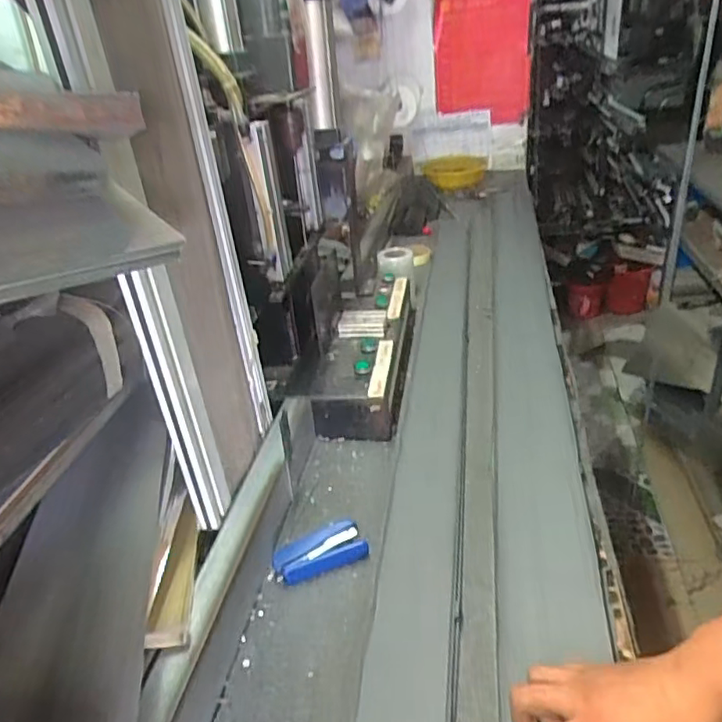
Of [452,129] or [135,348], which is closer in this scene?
[135,348]

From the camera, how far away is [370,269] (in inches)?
57.46

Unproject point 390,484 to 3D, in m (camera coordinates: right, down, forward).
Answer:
(0.040, 0.169, 0.793)

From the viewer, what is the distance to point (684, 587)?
161.9 centimetres

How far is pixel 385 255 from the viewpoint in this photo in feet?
4.194

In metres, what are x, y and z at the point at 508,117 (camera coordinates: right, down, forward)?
(0.545, -0.901, 2.140)

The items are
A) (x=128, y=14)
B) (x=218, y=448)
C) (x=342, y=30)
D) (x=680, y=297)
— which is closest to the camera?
(x=128, y=14)

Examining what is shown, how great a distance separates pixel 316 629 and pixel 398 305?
2.075ft

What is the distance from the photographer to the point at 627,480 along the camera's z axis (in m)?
1.950

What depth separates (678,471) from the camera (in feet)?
6.360

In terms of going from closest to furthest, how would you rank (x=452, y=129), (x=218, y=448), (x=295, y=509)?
(x=218, y=448) → (x=295, y=509) → (x=452, y=129)

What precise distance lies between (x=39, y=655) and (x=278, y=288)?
511 millimetres

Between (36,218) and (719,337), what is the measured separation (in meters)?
1.483

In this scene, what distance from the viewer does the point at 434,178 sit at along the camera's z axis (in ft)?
6.589

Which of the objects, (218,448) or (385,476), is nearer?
(218,448)

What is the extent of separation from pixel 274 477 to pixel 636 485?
1.593 m

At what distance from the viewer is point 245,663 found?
0.590 metres

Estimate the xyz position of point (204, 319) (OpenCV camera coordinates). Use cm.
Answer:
(-16.9, -4.5, 62.4)

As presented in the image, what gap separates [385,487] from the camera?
78.8cm

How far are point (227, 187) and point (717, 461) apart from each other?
1531mm

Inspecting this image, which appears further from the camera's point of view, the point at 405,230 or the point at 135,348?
the point at 405,230

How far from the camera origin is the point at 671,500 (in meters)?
1.861

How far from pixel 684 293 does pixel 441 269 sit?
0.917 metres
